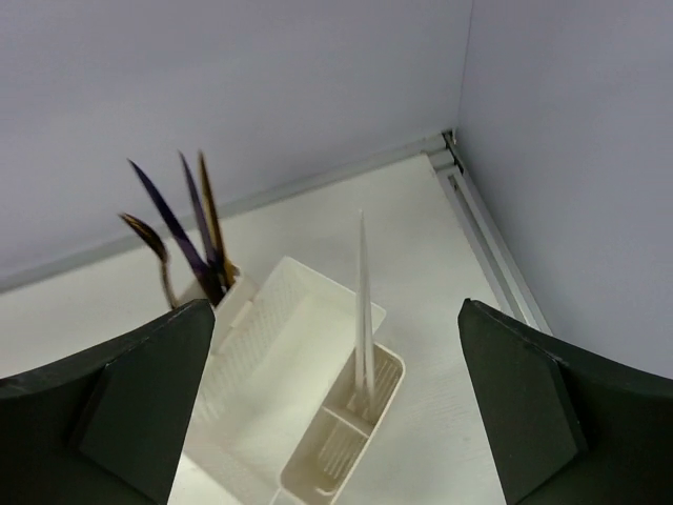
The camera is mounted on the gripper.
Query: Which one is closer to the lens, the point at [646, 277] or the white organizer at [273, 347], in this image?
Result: the point at [646, 277]
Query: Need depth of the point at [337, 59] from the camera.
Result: approx. 44.1 centimetres
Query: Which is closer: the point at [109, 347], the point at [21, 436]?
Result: the point at [21, 436]
